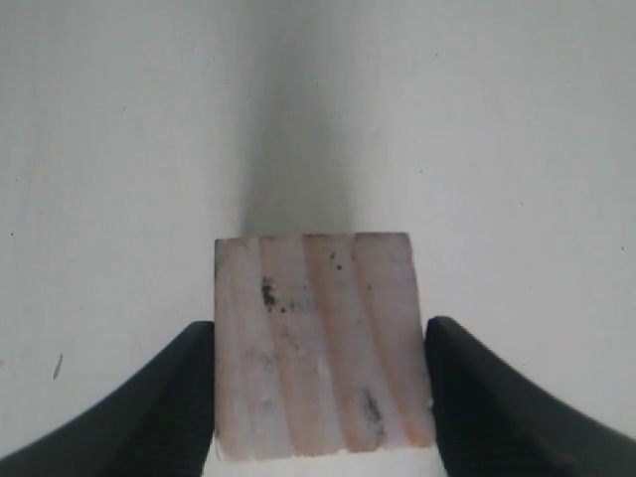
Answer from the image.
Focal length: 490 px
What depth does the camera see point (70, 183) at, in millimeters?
316 millimeters
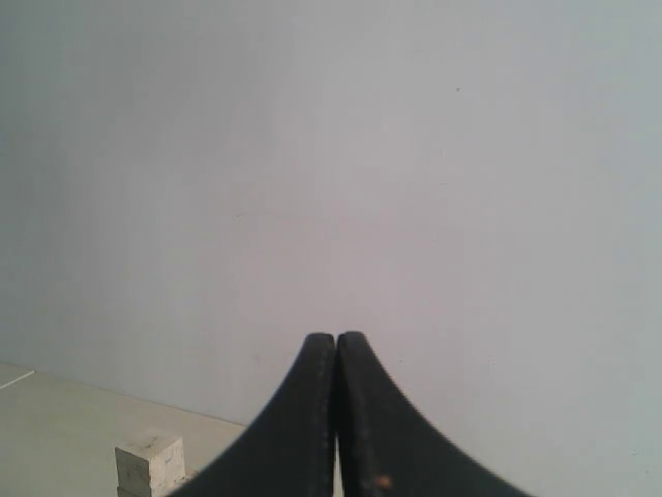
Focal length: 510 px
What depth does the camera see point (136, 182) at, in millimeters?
814 millimeters
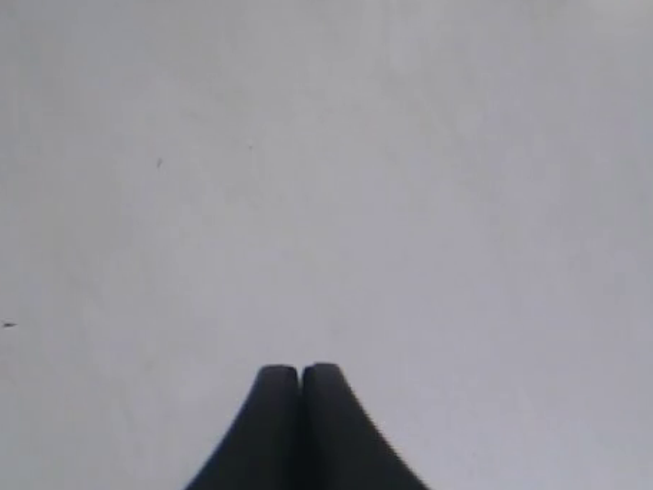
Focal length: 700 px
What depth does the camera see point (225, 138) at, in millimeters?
262 millimeters
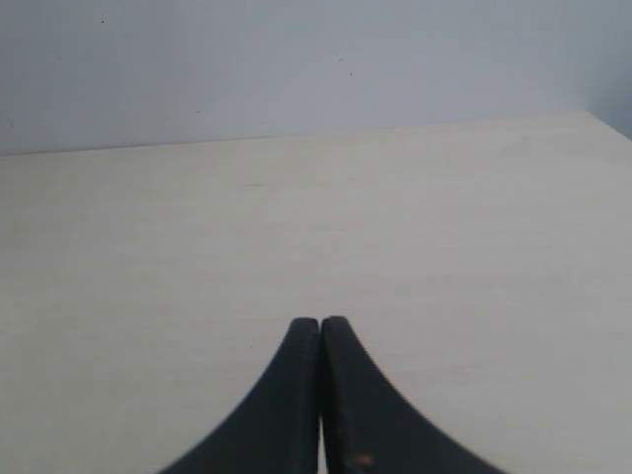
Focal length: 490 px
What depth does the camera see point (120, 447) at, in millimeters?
300 millimeters
